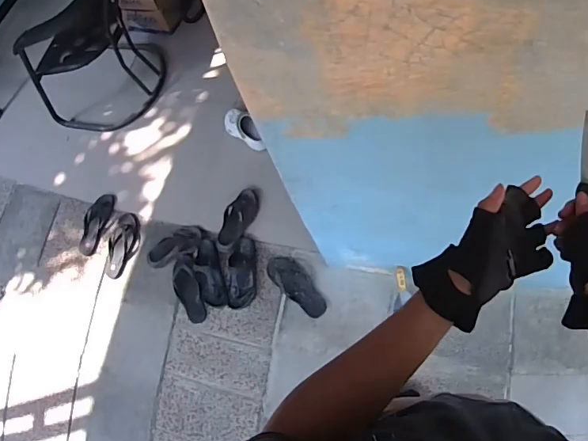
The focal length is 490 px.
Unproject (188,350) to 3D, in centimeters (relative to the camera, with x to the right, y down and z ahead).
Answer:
(-41.5, 48.0, 174.7)

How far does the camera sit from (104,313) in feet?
6.060

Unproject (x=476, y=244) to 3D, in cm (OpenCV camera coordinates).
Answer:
(19.0, 2.8, 48.9)

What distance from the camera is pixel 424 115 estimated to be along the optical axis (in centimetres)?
80.4

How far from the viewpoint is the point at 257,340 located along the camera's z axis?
5.576 feet

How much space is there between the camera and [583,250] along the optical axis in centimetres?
47.9

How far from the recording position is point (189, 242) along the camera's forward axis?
6.103ft

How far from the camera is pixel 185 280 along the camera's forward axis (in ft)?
5.926

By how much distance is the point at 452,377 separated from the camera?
1.494 meters

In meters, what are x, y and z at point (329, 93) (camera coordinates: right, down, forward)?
(0.057, -0.213, 0.805)

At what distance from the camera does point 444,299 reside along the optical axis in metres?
0.503

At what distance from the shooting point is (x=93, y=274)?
1919 mm
